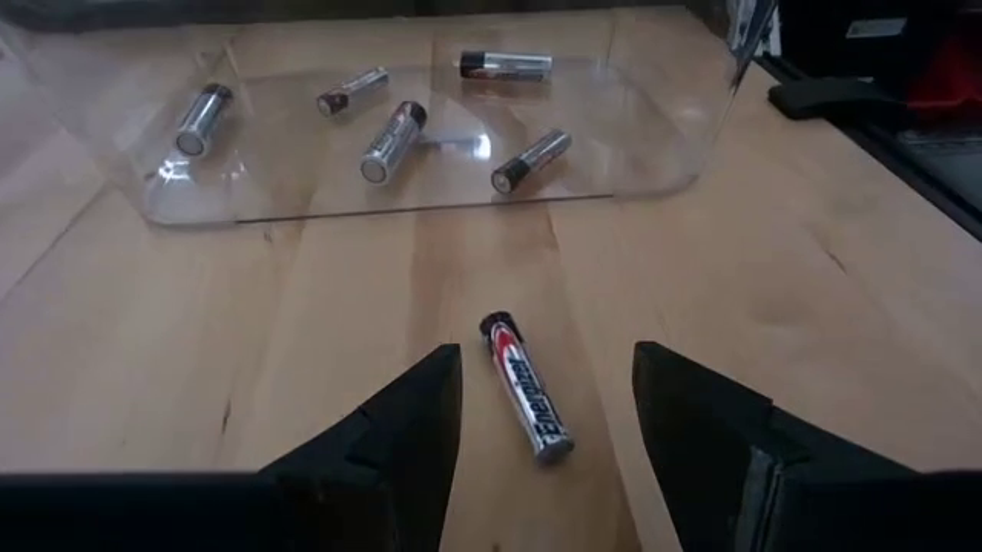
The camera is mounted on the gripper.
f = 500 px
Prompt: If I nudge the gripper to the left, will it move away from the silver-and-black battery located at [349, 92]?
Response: no

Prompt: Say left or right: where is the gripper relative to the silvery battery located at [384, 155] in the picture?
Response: right

